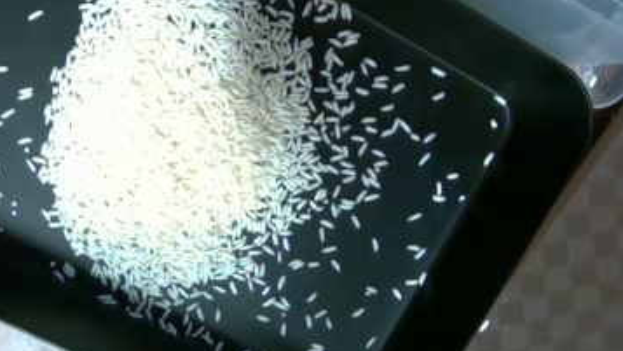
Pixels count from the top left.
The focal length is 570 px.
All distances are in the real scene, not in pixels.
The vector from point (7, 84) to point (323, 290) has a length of 0.17 m.
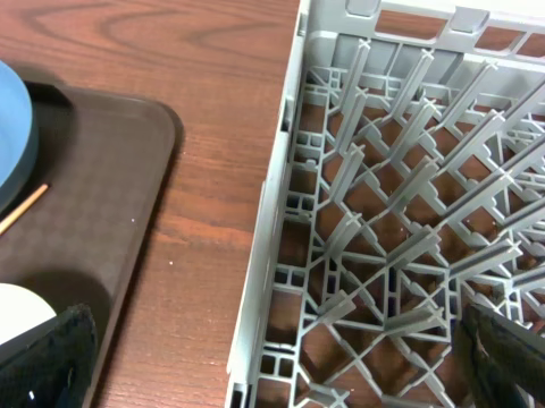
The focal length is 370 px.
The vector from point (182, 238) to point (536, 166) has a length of 0.34 m.
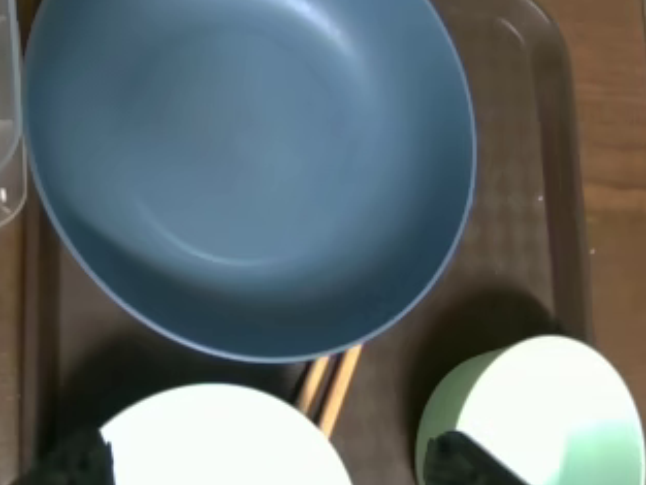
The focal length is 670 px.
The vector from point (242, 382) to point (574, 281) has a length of 0.21 m.
